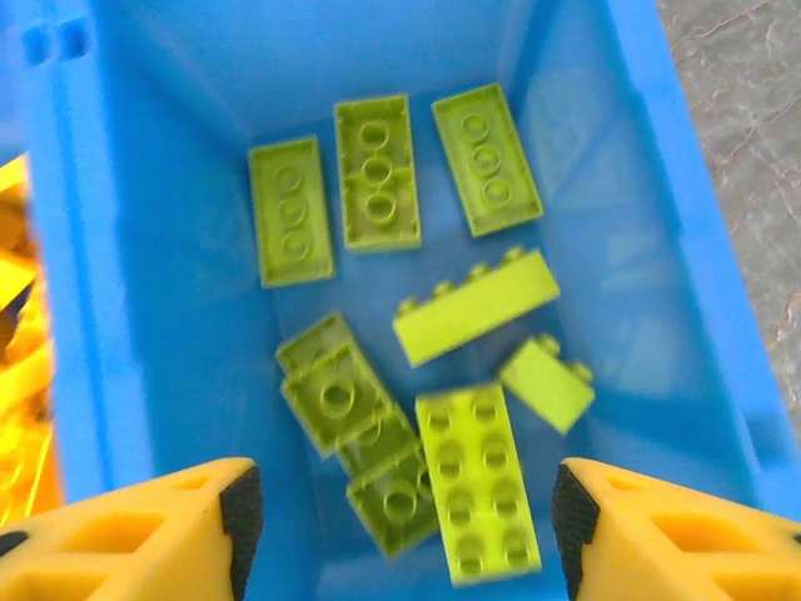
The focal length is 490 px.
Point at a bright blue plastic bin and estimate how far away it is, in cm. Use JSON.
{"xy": [148, 97], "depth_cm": 15.4}
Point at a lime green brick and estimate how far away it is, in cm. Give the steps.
Pixel: (466, 431)
Edges: (458, 389), (498, 578)
Size in pixels = √((498 - 458)² + (578 - 389)²) = 193 px
Actual size ≈ 6.5 cm
Distance = focal length · actual size / size in pixels = 490 · 6.5 / 193 = 16.5 cm
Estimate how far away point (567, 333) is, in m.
0.213
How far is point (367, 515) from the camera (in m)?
0.189
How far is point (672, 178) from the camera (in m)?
0.113
